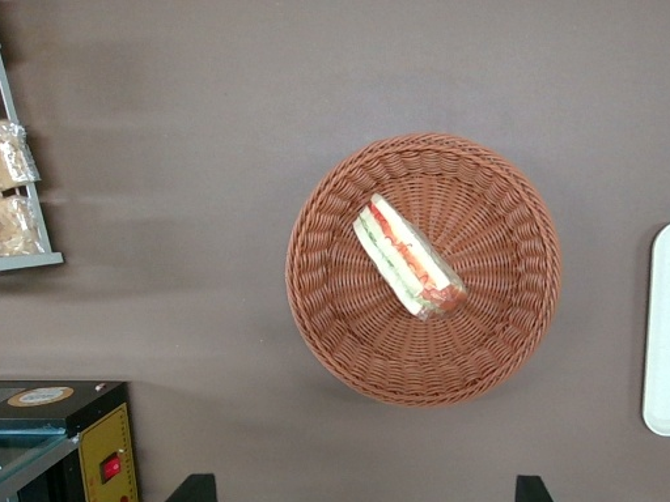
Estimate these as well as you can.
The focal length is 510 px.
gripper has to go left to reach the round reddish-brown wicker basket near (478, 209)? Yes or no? No.
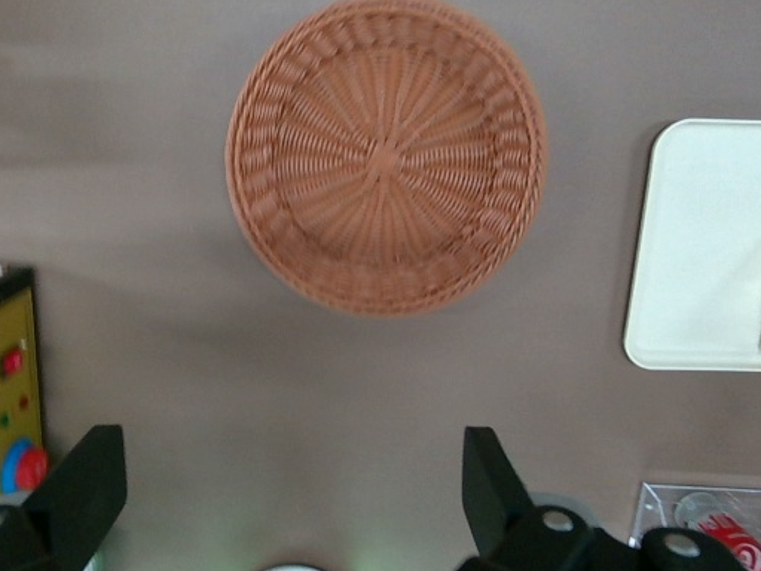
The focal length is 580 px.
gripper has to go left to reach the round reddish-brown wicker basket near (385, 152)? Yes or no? No.
